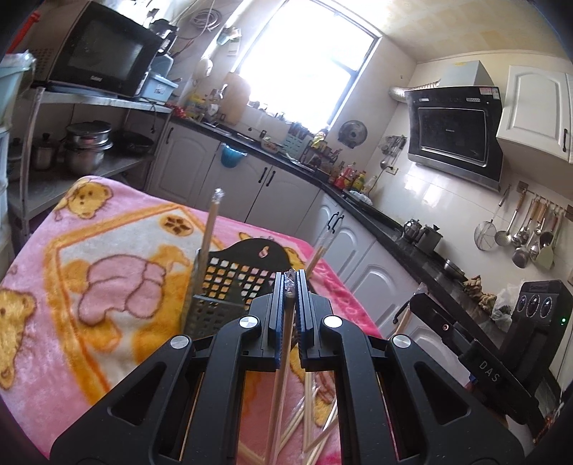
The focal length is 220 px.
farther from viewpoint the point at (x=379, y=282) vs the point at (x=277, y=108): The point at (x=277, y=108).
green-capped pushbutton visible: No.
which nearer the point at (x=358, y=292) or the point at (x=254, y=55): The point at (x=358, y=292).
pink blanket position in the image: (x=118, y=286)
